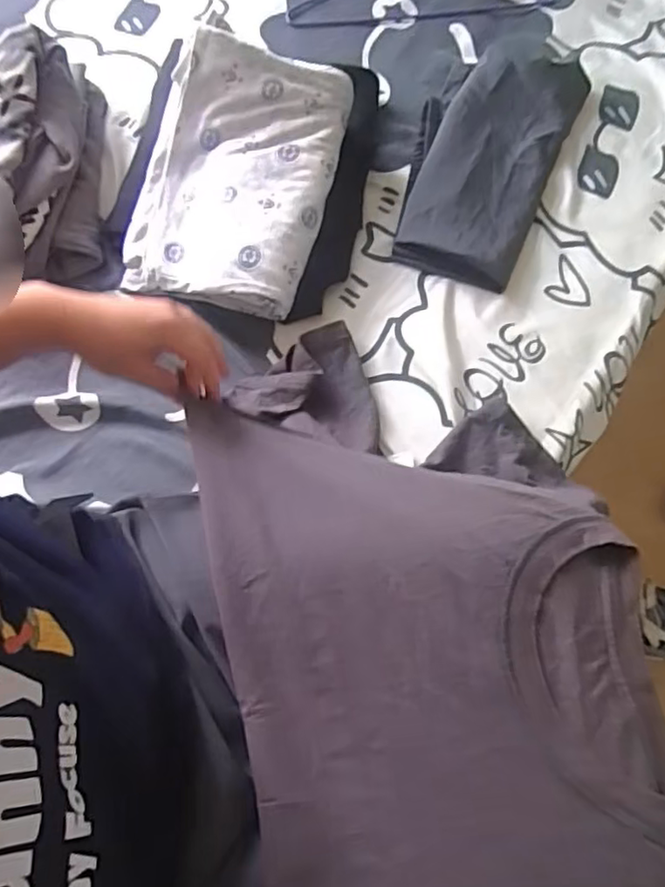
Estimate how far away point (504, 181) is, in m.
0.713
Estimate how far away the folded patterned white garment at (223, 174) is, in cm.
66.3
